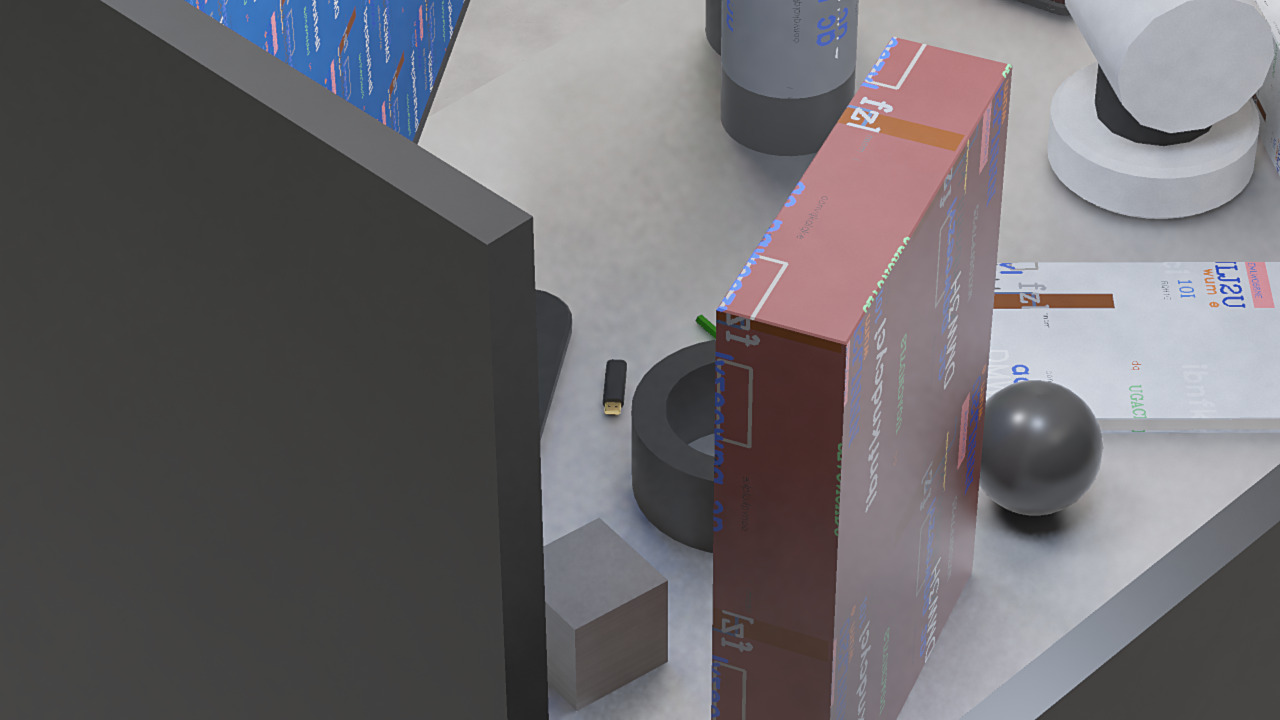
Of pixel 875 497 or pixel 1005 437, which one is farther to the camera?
pixel 1005 437

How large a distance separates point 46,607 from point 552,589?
0.831 ft

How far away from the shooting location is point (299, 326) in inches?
47.07

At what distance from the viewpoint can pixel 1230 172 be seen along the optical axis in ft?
6.227

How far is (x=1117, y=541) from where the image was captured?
5.615 ft

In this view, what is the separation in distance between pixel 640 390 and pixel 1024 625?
22.4cm

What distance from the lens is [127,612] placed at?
141.3 centimetres

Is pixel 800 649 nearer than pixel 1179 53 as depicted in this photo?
Yes

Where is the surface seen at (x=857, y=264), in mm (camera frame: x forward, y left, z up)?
(1394, -87, 38)

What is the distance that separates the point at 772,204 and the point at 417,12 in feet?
0.880

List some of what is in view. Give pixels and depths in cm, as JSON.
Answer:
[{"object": "book", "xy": [1145, 341], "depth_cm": 181.1}, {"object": "box", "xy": [859, 399], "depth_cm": 139.8}]

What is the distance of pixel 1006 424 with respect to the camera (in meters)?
1.688

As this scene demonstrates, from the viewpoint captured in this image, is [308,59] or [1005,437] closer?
[308,59]

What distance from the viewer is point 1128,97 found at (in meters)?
1.852

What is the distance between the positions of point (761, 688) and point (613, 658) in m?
0.138

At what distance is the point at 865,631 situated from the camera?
1.513 meters

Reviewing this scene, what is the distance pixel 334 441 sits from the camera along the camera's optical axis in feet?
3.992

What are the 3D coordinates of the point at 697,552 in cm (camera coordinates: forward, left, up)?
(170.7, -2.8, -9.5)
